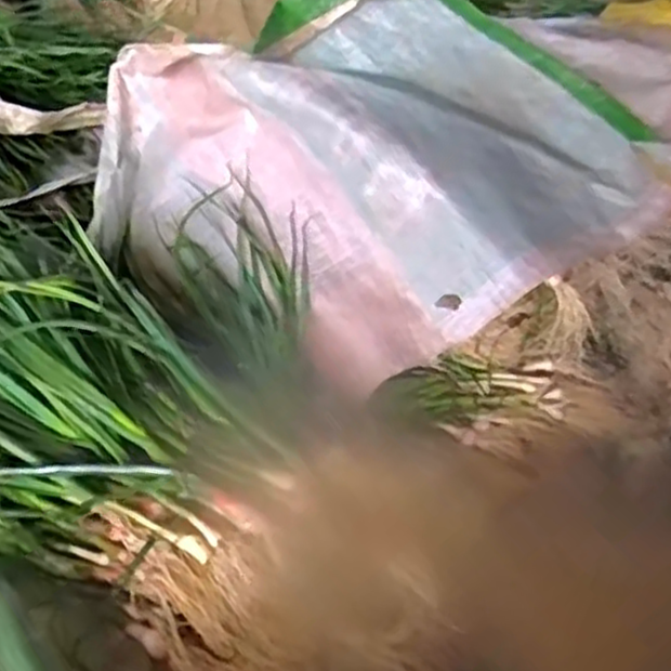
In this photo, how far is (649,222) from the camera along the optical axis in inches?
32.85

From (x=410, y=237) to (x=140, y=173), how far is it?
381 millimetres

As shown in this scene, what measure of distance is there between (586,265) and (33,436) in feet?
1.735

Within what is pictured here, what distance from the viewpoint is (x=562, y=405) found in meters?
0.782

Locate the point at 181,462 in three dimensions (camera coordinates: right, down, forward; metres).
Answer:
(-0.113, 0.093, 0.606)

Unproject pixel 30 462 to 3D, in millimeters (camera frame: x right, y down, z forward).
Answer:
(-219, 91, 592)

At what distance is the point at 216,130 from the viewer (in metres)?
0.893

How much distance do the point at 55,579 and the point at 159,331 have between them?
0.666 feet

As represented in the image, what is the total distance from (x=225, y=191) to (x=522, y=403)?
39.2cm

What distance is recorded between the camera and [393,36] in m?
0.936

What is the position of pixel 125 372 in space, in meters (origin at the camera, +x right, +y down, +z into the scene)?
(-0.166, 0.029, 0.648)

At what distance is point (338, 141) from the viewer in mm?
800

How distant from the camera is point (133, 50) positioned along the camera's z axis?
0.959 meters

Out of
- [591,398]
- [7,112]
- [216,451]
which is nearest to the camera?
[216,451]

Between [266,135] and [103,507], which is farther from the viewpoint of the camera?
[266,135]

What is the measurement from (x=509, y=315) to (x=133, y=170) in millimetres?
490

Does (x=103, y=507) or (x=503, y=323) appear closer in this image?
(x=103, y=507)

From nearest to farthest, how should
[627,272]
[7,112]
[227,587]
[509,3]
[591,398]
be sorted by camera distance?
[227,587]
[591,398]
[627,272]
[7,112]
[509,3]

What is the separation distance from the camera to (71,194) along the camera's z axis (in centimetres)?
125.7

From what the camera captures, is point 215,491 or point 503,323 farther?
point 503,323

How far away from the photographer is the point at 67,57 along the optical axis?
1288mm

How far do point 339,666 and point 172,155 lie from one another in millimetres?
592

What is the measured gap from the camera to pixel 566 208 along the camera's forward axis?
807 mm
